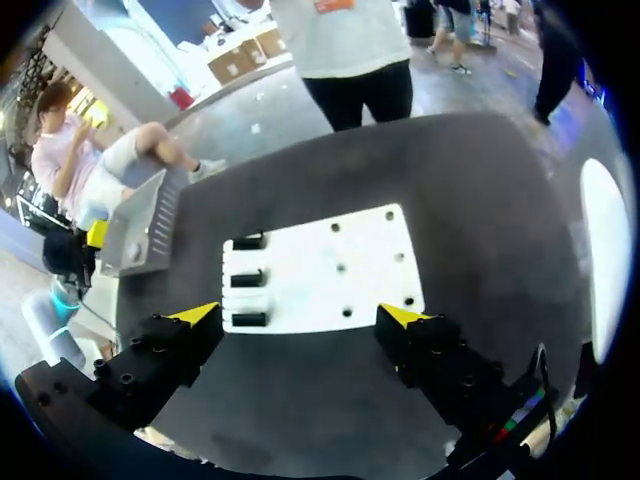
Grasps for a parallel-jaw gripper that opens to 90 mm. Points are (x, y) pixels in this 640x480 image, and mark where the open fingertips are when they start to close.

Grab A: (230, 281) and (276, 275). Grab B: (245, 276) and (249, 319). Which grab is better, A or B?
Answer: A

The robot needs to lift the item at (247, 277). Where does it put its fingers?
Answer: [[251, 269], [252, 295]]

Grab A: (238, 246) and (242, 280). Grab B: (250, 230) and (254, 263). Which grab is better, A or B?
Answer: B

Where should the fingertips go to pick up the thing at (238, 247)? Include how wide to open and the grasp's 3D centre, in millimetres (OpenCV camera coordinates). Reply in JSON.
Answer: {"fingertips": [[251, 234], [253, 258]], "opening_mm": 43, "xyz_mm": [-89, 21, 334]}

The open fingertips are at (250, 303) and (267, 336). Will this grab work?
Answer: Yes

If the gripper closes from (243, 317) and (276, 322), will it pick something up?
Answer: No

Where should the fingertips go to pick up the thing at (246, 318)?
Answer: [[253, 306], [254, 333]]

